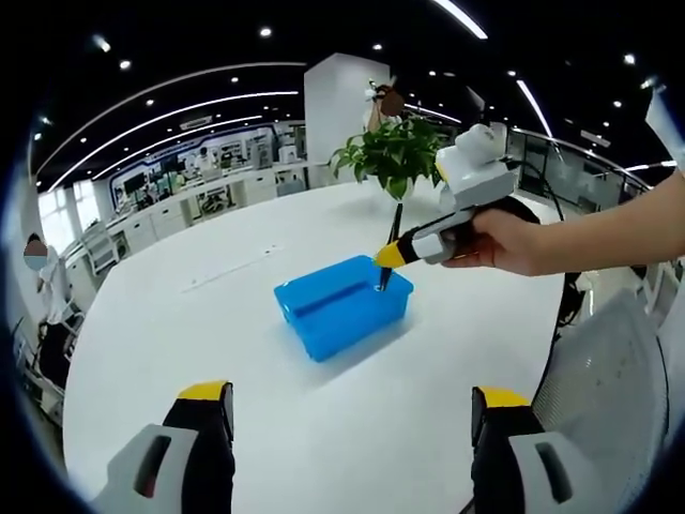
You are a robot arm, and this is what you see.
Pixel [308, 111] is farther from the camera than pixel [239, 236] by 211 cm.
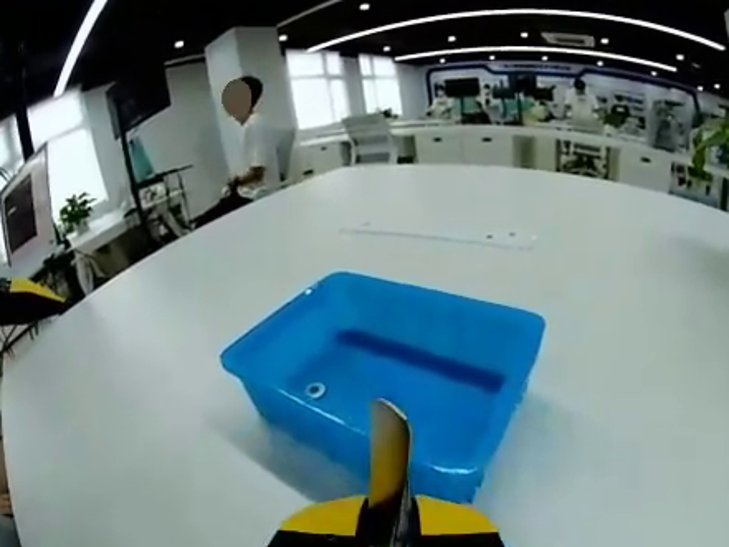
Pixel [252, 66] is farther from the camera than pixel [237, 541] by 321 cm.
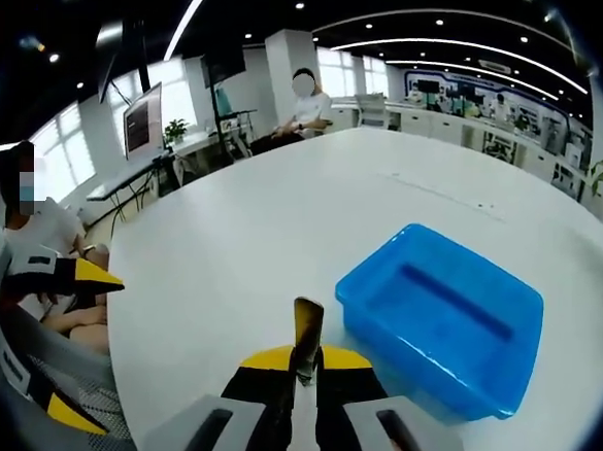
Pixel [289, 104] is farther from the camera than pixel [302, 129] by 153 cm.
